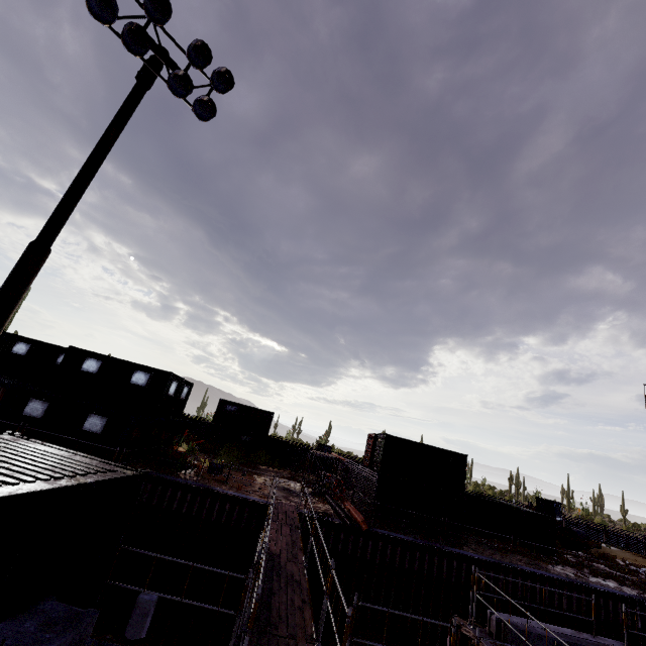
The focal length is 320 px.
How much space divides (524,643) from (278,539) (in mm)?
7596

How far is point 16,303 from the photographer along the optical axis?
5.68 metres

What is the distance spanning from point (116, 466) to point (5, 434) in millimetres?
1907

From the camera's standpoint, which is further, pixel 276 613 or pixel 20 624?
pixel 276 613

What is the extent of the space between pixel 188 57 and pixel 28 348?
72.5 feet

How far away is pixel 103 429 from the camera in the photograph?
1540 cm

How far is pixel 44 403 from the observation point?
15.5 m

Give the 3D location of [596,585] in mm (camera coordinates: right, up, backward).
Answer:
(14899, -14348, -17625)

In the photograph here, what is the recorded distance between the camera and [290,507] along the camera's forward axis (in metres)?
17.2

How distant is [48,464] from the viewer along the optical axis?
4117 millimetres

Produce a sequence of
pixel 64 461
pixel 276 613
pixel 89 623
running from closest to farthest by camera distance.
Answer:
pixel 89 623, pixel 64 461, pixel 276 613

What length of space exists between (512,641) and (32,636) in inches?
412

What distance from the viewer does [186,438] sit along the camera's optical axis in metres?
33.2

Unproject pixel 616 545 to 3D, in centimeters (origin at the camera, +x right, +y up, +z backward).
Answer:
(2756, -2092, -3036)

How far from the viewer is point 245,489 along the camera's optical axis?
18.4m

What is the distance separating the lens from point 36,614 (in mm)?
3133

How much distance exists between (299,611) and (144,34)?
13.0 m

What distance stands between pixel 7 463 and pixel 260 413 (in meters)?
32.6

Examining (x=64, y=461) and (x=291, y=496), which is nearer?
(x=64, y=461)

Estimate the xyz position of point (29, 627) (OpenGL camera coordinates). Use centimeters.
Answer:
(-268, -278, -296)

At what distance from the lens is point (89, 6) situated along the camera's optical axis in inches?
247

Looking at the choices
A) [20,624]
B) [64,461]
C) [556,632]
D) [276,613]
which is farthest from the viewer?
[556,632]

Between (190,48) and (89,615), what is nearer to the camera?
(89,615)
